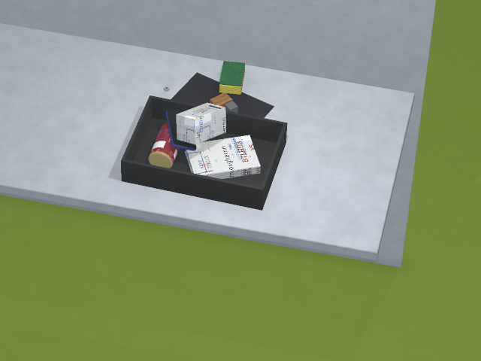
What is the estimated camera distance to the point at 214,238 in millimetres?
6031

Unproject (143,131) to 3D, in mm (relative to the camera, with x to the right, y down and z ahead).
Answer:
(-258, -131, 4983)

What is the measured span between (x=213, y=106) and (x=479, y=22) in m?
2.175

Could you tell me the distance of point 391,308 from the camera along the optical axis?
584.1 centimetres

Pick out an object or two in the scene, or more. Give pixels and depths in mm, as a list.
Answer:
- sponge (231, 77): 5120 mm
- box (201, 123): 4835 mm

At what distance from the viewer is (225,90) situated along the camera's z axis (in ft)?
16.799

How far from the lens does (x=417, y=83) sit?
540.9 cm

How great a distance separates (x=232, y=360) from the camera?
5677mm

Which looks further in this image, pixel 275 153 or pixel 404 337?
pixel 404 337

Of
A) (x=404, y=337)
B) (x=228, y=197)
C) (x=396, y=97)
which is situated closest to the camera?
(x=228, y=197)

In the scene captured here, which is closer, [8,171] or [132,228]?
[8,171]

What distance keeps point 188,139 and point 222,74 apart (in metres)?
0.348

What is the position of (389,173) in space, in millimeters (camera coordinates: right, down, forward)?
(394, -19, 4926)

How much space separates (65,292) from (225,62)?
1092mm

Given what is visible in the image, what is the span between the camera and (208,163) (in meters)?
4.894

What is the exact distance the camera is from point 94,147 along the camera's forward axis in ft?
16.295

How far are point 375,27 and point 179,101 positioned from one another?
66.5 centimetres

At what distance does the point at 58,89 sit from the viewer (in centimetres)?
512.3
